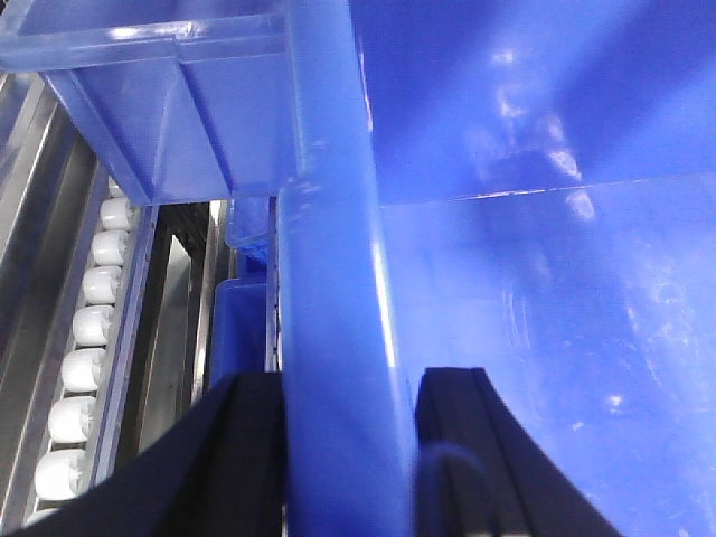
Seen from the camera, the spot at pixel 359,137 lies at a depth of 0.132 m.
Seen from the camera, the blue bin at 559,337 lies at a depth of 0.288 m.
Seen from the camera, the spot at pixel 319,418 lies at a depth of 0.093 m.
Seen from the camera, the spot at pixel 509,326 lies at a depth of 0.291 m.
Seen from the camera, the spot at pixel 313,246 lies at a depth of 0.109 m.
